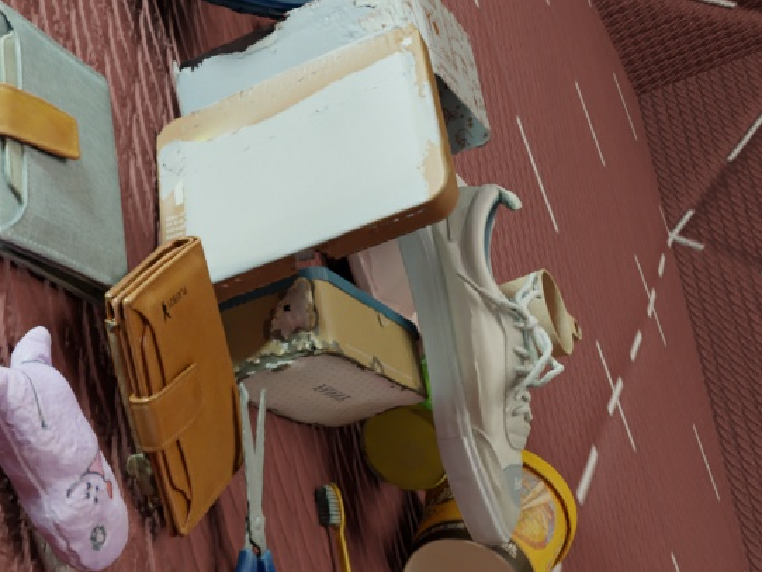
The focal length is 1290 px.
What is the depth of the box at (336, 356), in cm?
82.0
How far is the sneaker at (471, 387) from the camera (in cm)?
86.1
